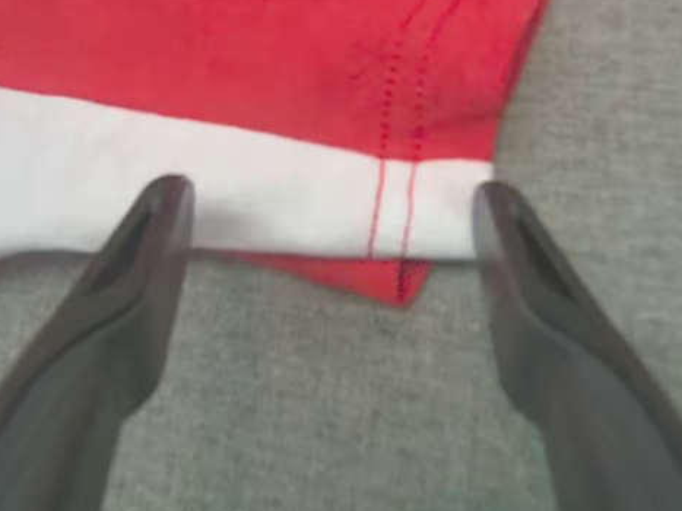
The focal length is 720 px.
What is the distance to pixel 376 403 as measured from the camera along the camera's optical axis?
10.8 cm

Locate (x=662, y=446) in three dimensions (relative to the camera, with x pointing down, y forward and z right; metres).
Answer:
(0.017, 0.067, 0.029)

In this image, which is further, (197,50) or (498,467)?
(197,50)

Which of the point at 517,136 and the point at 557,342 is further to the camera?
the point at 517,136

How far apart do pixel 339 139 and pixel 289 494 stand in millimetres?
53

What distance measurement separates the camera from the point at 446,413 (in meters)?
0.10

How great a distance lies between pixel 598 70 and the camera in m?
0.11

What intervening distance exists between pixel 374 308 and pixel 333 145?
1.03 inches

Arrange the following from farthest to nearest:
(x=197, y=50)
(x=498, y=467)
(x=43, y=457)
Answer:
(x=197, y=50)
(x=498, y=467)
(x=43, y=457)

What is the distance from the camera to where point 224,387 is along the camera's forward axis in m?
0.12

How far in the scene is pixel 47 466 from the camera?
0.225ft

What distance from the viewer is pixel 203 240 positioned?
0.12 m

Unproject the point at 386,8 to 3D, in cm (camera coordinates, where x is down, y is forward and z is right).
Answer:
(-4.0, 11.3, 0.7)

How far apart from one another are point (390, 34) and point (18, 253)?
79 mm

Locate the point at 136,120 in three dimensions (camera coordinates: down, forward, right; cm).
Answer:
(-2.4, 12.6, -3.6)

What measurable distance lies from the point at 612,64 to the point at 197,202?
7.0 centimetres

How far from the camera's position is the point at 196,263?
0.405 feet

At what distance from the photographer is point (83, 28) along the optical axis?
0.13 m

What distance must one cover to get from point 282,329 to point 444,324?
25 mm

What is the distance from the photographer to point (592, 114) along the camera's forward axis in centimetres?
10.8

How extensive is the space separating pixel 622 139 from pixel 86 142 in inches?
3.56

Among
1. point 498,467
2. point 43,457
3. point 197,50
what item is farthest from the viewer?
point 197,50

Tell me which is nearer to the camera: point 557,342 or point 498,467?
point 557,342
